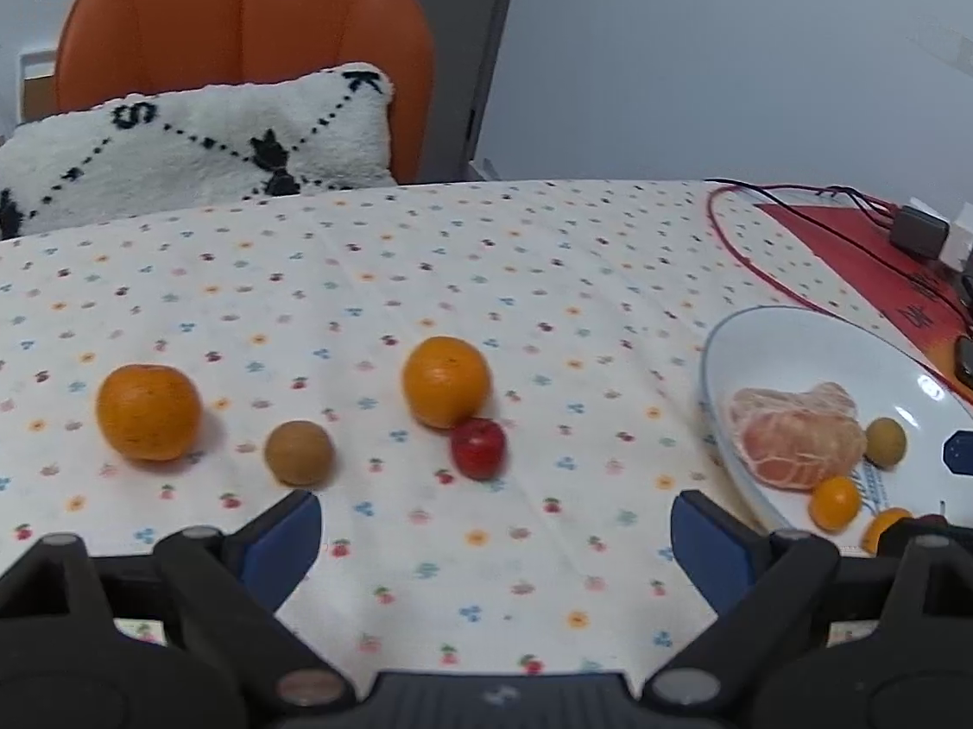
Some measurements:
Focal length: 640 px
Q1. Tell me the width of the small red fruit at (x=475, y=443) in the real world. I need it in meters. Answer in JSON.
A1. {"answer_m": 0.022}

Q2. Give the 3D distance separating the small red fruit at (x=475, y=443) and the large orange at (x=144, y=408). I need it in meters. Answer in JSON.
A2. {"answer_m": 0.131}

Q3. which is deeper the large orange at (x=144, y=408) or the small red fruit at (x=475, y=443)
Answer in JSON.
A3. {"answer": "small red fruit"}

